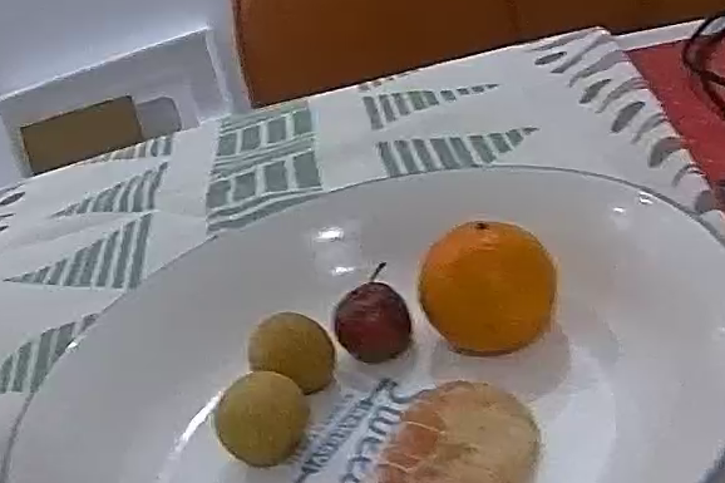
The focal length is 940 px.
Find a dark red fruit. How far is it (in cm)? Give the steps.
Pixel: (373, 319)
Edges: (345, 295), (403, 354)
Span in the image = sqrt((403 - 345)**2 + (354 - 295)**2) = 83 px
Physical span ~ 2.6 cm
Depth = focal length * physical span / span in the image = 940 * 2.6 / 83 = 29.4 cm
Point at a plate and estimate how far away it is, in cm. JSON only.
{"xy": [685, 271], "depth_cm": 23.6}
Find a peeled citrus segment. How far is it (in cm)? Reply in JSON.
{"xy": [453, 461], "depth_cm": 22.2}
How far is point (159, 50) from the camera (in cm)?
173.1
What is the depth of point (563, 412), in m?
0.243
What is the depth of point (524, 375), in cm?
26.3
